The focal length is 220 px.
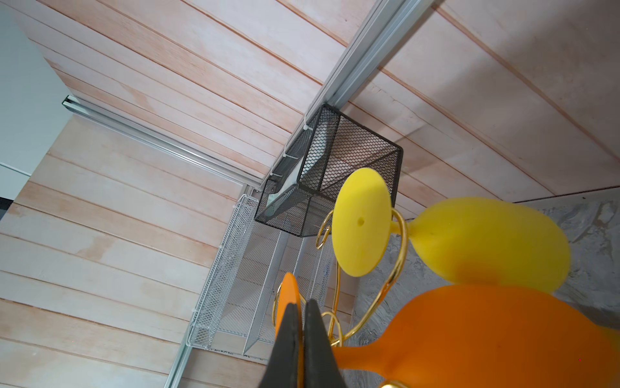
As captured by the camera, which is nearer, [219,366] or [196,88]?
[196,88]

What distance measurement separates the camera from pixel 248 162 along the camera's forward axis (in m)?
0.607

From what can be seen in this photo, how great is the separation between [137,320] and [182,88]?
53.5cm

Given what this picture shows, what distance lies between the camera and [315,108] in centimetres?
28.9

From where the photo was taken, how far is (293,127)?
0.420m

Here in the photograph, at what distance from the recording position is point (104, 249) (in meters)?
0.551

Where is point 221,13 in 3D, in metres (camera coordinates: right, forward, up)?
(-0.096, 0.272, 0.208)

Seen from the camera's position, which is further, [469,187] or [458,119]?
[469,187]

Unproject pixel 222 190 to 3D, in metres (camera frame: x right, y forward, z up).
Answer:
(-0.227, 0.661, 0.003)

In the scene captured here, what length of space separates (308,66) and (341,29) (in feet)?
0.211

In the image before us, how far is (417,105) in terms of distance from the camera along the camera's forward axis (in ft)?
0.952

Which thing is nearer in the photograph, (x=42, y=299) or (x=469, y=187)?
(x=469, y=187)

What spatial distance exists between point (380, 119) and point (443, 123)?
83 millimetres

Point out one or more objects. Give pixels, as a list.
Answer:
- orange wine glass [486,333]
- yellow glass [486,241]

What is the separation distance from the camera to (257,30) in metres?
0.277

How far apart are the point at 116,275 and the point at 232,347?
34.9 cm

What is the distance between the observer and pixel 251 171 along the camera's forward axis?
0.652 m

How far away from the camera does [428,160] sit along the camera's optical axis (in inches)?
14.68
